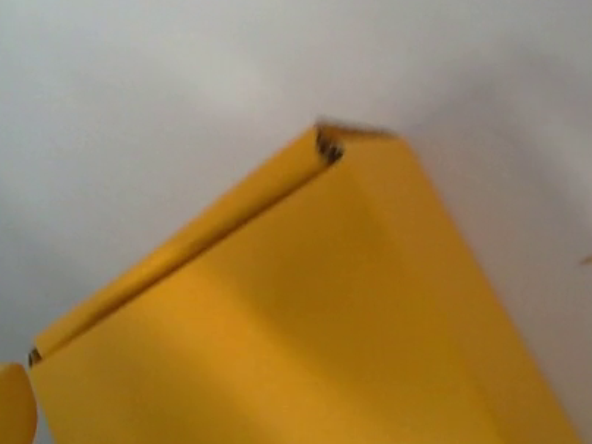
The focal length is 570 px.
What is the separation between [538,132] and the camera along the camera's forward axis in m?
0.118

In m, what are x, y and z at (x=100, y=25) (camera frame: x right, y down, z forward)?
(-0.062, -0.063, 0.178)

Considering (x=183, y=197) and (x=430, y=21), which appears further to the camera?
(x=183, y=197)

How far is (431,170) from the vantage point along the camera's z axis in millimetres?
130

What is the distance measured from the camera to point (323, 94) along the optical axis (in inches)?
5.58

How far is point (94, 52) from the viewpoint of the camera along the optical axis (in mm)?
181

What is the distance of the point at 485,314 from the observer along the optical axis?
11.3cm

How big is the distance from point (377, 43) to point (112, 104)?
0.090 metres

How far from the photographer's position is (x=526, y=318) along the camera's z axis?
124 millimetres

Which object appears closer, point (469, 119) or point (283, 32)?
point (469, 119)

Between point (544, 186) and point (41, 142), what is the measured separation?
0.161 m

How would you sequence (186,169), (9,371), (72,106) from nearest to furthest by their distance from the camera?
(9,371)
(186,169)
(72,106)

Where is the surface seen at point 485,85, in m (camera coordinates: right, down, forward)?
(0.042, -0.030, 0.122)

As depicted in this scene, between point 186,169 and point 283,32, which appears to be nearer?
point 283,32

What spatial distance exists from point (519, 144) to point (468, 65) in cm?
2.1

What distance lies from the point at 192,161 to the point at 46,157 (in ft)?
0.212

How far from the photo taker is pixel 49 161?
196mm

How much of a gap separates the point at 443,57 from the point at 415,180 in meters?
0.030

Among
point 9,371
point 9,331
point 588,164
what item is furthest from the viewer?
point 9,331

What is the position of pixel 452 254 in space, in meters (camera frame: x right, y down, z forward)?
(0.031, 0.006, 0.115)

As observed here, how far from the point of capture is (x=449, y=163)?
128 millimetres

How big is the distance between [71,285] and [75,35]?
0.083m

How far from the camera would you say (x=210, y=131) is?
0.161 m
